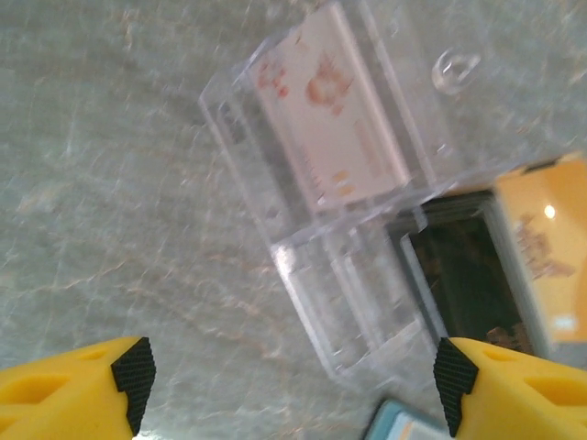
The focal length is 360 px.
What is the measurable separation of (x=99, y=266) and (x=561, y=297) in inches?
9.08

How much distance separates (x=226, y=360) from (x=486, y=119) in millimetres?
258

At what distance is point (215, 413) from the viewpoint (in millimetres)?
212

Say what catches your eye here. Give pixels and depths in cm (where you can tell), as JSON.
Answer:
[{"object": "orange card", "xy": [541, 247], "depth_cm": 16.3}, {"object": "holder", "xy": [361, 307], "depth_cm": 24.3}, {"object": "white-and-pink card", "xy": [321, 119], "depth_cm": 17.6}, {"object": "black card", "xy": [463, 275], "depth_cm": 17.4}, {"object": "clear plastic tray", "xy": [348, 293]}]

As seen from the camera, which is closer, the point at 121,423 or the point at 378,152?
the point at 121,423

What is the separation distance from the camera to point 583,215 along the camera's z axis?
0.496ft

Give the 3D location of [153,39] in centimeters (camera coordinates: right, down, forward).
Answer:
(-7.6, -10.1, 20.0)

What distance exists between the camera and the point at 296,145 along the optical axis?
7.60 inches

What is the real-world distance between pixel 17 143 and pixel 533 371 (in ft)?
0.741

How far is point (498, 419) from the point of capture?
0.068 metres

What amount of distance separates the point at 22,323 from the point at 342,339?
0.182 metres

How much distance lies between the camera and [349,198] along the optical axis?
0.610 ft

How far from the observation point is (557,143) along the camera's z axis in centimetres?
30.3

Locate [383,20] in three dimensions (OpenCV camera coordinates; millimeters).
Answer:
(66, -139, 248)

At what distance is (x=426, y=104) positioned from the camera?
10.22 inches

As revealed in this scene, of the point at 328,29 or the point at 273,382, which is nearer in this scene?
the point at 328,29

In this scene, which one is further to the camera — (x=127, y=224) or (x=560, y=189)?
(x=127, y=224)

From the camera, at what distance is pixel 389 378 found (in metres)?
0.251
